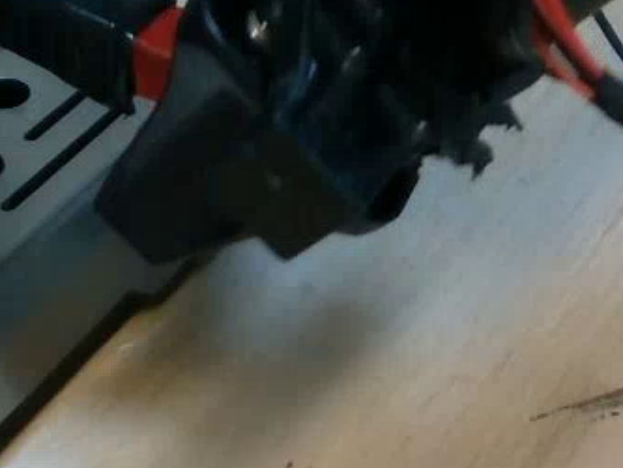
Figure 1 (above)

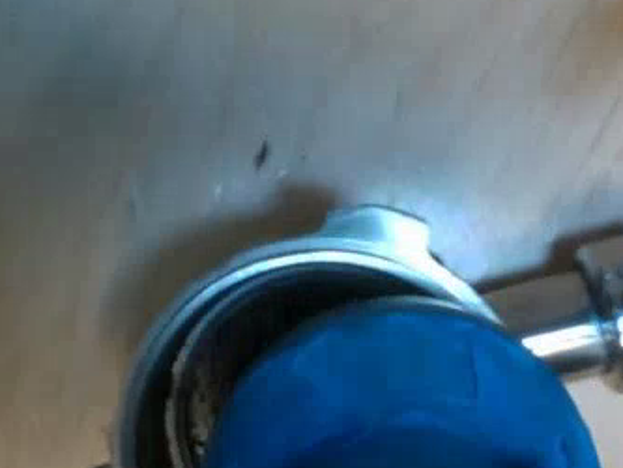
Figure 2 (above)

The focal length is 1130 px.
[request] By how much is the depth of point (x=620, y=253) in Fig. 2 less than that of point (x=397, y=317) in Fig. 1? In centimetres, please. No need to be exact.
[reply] 24 centimeters
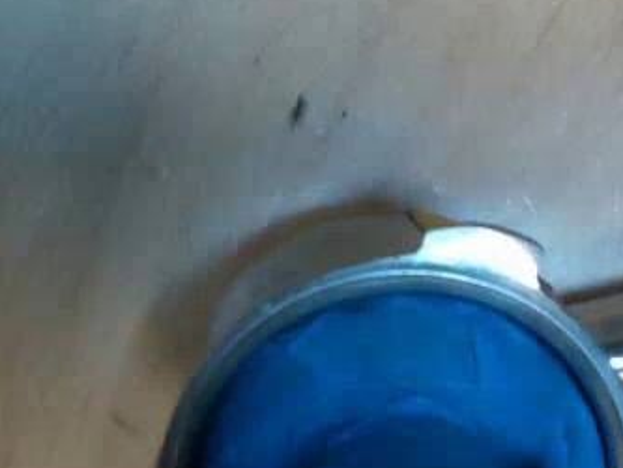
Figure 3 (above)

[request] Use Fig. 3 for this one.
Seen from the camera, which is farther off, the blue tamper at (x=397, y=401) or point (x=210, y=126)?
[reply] Point (x=210, y=126)
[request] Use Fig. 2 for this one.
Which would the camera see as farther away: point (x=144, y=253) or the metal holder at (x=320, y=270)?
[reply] Point (x=144, y=253)
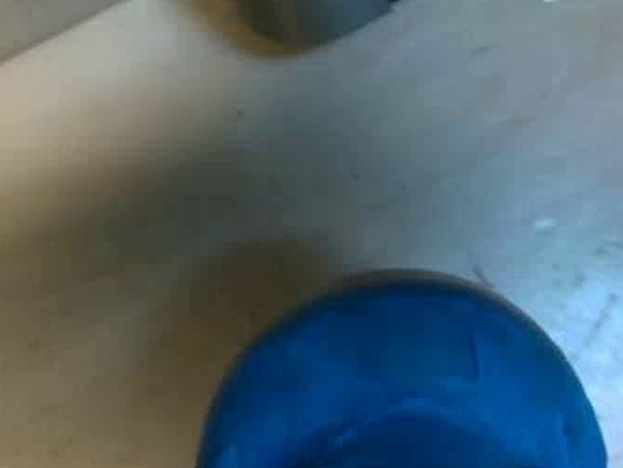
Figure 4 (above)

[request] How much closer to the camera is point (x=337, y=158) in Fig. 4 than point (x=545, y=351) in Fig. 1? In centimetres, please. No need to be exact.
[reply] 20 centimeters
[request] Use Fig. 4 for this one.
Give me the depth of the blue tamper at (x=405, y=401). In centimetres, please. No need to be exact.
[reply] Approx. 12 centimeters
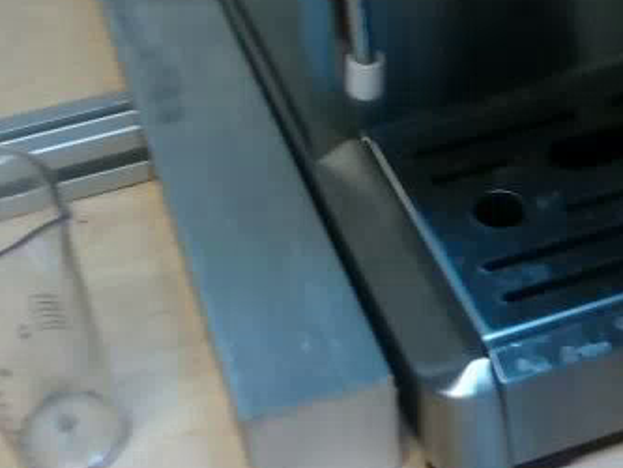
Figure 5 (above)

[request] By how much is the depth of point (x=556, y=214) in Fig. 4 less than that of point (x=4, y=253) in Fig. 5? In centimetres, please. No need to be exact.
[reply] 11 centimeters
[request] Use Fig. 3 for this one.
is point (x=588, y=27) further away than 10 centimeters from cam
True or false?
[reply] True
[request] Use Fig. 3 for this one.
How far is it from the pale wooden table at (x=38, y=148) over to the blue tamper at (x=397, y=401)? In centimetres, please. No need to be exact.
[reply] Approx. 7 centimeters
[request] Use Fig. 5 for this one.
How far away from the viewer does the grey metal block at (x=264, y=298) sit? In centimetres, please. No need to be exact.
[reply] Approx. 39 centimeters
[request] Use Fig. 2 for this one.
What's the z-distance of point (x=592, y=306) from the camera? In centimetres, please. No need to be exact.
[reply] Approx. 18 centimeters
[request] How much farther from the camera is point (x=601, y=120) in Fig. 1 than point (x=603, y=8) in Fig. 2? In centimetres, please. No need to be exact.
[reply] 32 centimeters
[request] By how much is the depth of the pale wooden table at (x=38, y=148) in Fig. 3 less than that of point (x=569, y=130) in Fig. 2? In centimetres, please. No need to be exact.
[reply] 4 centimeters
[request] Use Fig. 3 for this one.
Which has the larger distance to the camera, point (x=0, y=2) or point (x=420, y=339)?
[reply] Point (x=0, y=2)
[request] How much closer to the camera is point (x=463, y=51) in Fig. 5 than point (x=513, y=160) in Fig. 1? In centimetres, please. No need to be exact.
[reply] 7 centimeters
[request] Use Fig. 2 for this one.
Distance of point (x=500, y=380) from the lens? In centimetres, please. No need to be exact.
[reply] Approx. 13 centimeters
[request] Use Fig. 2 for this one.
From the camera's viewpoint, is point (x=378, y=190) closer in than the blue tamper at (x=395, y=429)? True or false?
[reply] False
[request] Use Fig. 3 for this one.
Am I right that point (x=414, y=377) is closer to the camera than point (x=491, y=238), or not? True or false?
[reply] True
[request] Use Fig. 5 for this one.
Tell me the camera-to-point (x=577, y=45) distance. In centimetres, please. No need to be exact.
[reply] Approx. 44 centimeters
